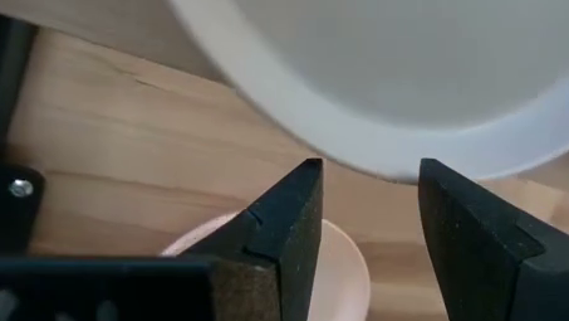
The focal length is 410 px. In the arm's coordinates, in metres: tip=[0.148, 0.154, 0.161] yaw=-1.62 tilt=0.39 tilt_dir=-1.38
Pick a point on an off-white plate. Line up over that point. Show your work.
Off-white plate: pixel (441, 16)
Spot straight below the gripper: (363, 166)
Gap right in the picture ≈ 0.035 m
Gap up in the picture ≈ 0.041 m
Picture right, in the arm's axes = (cos(yaw), sin(yaw)) = (cos(-1.62), sin(-1.62)) = (-0.049, -0.999)
Picture up, in the arm's axes = (-sin(yaw), cos(yaw)) = (0.999, -0.049)
Move = gap right × picture right + gap up × picture up = 0.035 × (-0.049, -0.999) + 0.041 × (0.999, -0.049) = (0.039, -0.037) m
Target = tip + move = (0.148, 0.154) + (0.039, -0.037) = (0.187, 0.117) m
Length of the move = √(0.039² + (-0.037)²) = 0.054 m
Lined up already (within 0.02 m)? 0.054 ≥ 0.02, so no
